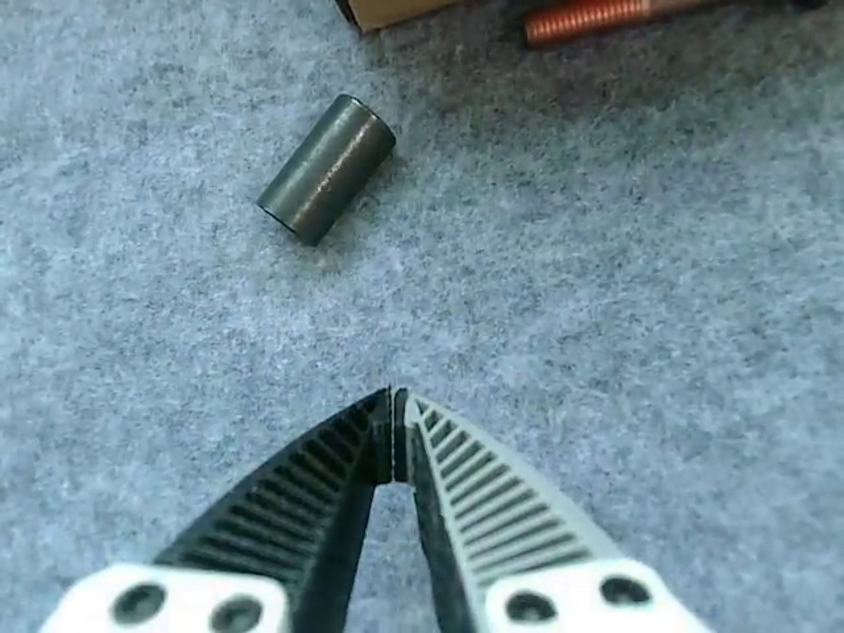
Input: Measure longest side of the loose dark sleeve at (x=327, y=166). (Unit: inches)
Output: 1.3 in.
